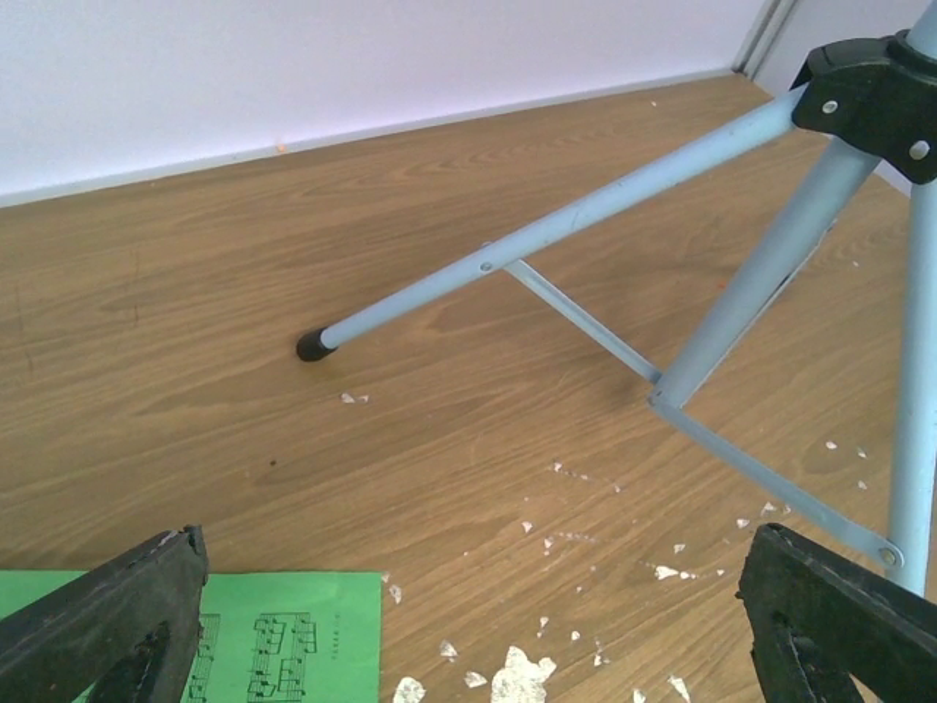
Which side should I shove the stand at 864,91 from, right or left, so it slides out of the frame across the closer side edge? left
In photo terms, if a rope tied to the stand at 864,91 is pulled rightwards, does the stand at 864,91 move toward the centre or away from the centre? away from the centre
